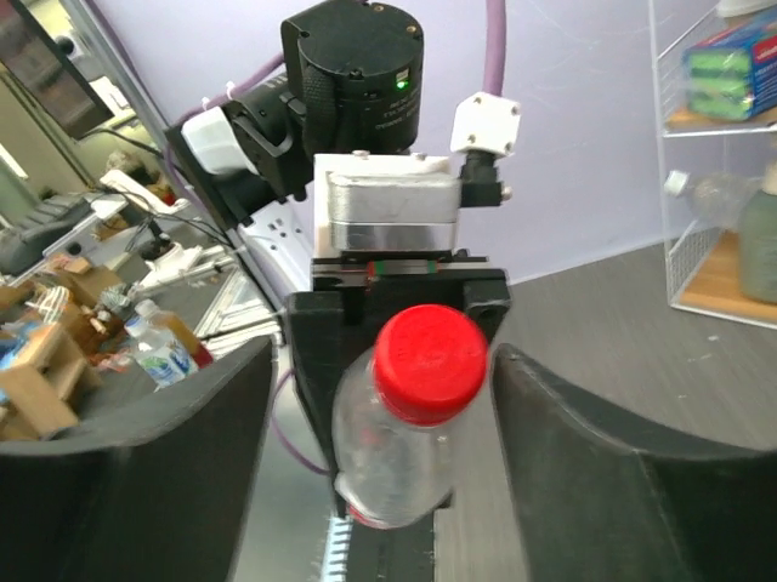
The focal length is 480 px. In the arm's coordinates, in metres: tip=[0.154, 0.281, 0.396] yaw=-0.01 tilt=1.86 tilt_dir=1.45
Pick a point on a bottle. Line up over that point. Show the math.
Bottle: pixel (403, 397)
Where the gripper would land: below the image
Gap right in the image ≈ 0.007 m
Gap up in the image ≈ -0.027 m (measured parallel to the ground, though from here the point appears above the landing spot)
Image right, in the arm's axes = (cos(yaw), sin(yaw)) = (cos(-0.01), sin(-0.01)) = (1.000, -0.010)
Image up, in the arm's axes = (-sin(yaw), cos(yaw)) = (0.010, 1.000)
Move = gap right * image right + gap up * image up = 0.007 * (1.000, -0.010) + (-0.027) * (0.010, 1.000) = (0.007, -0.027) m
Target = tip + move = (0.154, 0.281) + (0.007, -0.027) = (0.161, 0.254) m
Length of the move = sqrt(0.007^2 + (-0.027)^2) = 0.028 m
Lined up before moving (within 0.02 m)? 0.028 >= 0.02, so no
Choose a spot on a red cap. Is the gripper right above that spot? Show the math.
Red cap: pixel (430, 346)
Where the gripper would land: below the image
Gap right in the image ≈ 0.017 m
Gap up in the image ≈ -0.015 m (measured parallel to the ground, though from here the point appears above the landing spot)
Image right, in the arm's axes = (cos(yaw), sin(yaw)) = (cos(-0.01), sin(-0.01)) = (1.000, -0.010)
Image up, in the arm's axes = (-sin(yaw), cos(yaw)) = (0.010, 1.000)
Move = gap right * image right + gap up * image up = 0.017 * (1.000, -0.010) + (-0.015) * (0.010, 1.000) = (0.017, -0.015) m
Target = tip + move = (0.154, 0.281) + (0.017, -0.015) = (0.171, 0.266) m
Length of the move = sqrt(0.017^2 + (-0.015)^2) = 0.023 m
Lined up (within 0.02 m)? 0.023 >= 0.02, so no
